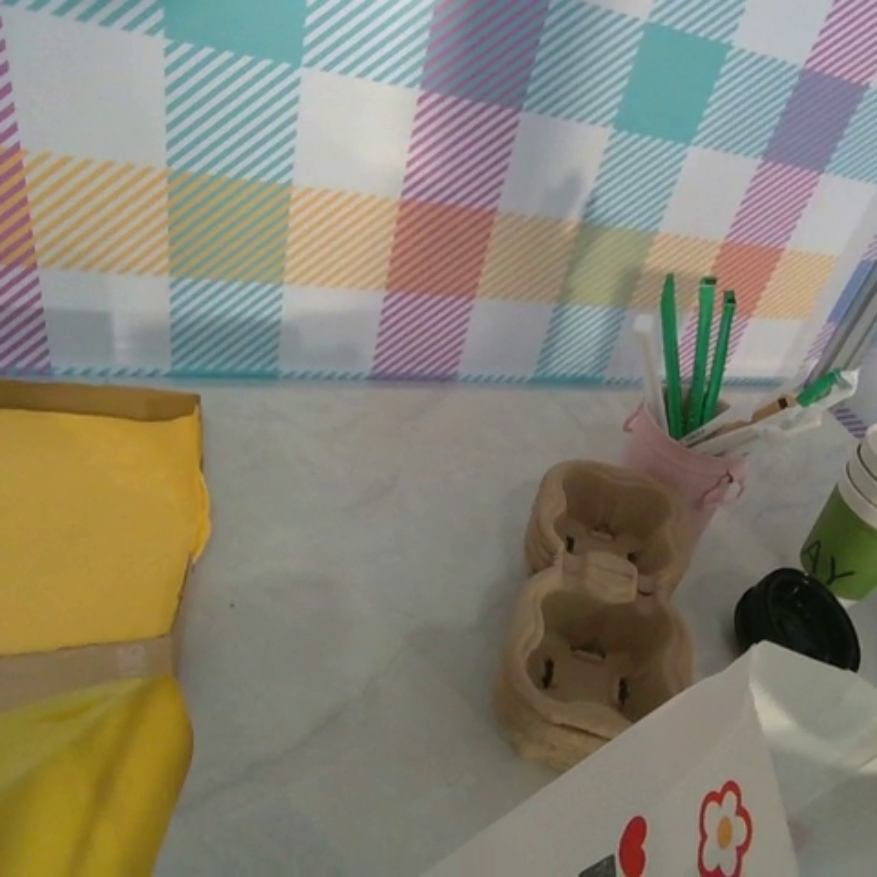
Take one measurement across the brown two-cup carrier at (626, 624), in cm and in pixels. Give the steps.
Actual span ≈ 10.4 cm
Edge pixels: (517, 603), (691, 637)
Apparent span = √((691 − 517)² + (637 − 603)²) = 177 px
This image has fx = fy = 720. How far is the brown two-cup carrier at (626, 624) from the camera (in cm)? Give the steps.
Distance = focal length × actual span / apparent span = 720 × 10.4 / 177 = 42.3 cm
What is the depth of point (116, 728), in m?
0.079
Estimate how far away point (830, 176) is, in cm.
75.9
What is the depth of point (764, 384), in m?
0.938
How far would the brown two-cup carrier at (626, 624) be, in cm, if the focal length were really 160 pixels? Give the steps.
Distance = focal length × actual span / apparent span = 160 × 10.4 / 177 = 9.4 cm
